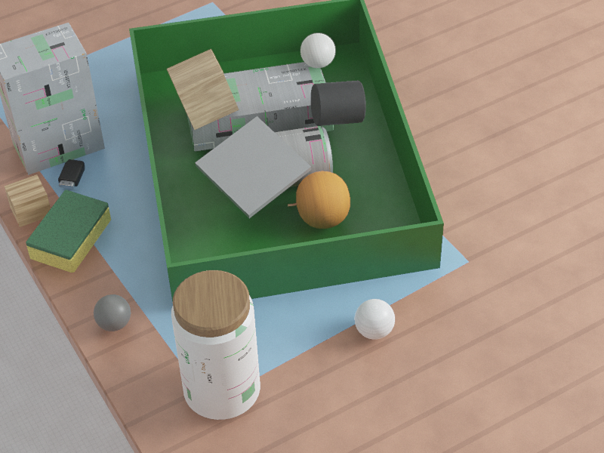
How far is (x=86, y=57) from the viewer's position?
148.3cm

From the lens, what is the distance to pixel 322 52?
5.195 feet

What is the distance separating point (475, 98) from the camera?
1.638 m

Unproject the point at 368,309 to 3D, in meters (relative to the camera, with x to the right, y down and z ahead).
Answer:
(0.070, 0.088, 1.364)

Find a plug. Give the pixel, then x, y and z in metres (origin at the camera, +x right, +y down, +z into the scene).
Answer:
(71,174), at (-0.275, -0.063, 1.550)

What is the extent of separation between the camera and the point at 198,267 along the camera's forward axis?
137.5 cm

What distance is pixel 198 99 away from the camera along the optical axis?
4.965ft

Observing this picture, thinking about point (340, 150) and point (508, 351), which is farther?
point (340, 150)

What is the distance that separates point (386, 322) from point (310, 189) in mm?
186

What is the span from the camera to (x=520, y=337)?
4.551 ft

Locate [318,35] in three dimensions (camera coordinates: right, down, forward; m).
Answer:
(0.021, -0.233, 1.590)

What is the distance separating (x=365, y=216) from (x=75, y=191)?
0.347 metres

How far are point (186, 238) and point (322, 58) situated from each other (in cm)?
28.7

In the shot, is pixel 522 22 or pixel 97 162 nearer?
pixel 97 162

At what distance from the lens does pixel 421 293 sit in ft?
4.694

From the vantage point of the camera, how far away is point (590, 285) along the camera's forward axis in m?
1.433

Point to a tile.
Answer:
(253,167)

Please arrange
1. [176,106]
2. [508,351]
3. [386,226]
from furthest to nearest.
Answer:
[176,106] > [386,226] > [508,351]

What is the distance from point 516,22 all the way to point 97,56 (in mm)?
559
